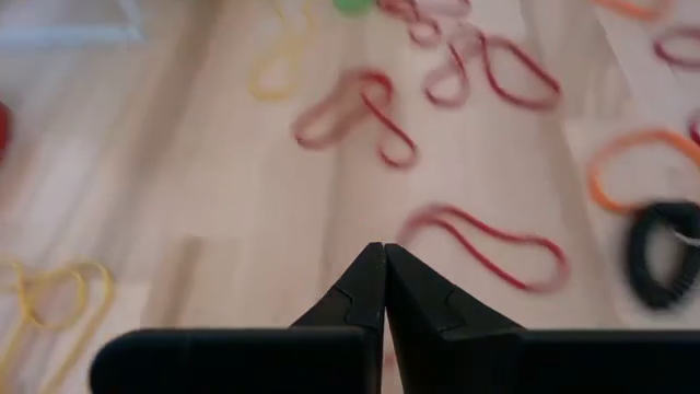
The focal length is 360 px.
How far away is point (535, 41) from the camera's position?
0.818 feet

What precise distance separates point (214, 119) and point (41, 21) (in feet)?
0.766

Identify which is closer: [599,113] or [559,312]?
[559,312]

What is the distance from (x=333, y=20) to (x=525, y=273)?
0.765 ft

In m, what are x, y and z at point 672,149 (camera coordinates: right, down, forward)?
(0.181, -0.029, 0.199)

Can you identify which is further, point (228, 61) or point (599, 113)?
point (228, 61)

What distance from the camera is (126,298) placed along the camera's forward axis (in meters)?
0.190

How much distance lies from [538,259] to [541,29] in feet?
0.583

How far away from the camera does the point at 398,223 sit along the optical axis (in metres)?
0.194

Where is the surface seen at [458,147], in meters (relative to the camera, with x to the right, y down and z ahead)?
(0.064, -0.032, 0.213)

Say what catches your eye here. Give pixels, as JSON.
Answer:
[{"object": "thicker black band", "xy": [660, 254]}]

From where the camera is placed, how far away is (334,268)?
186mm

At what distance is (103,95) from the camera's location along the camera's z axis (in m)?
0.268

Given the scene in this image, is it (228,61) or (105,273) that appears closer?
(105,273)

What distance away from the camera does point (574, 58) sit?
238mm

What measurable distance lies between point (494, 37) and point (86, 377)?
12.64 inches

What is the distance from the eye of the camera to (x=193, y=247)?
7.89 inches

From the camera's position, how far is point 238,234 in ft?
0.659
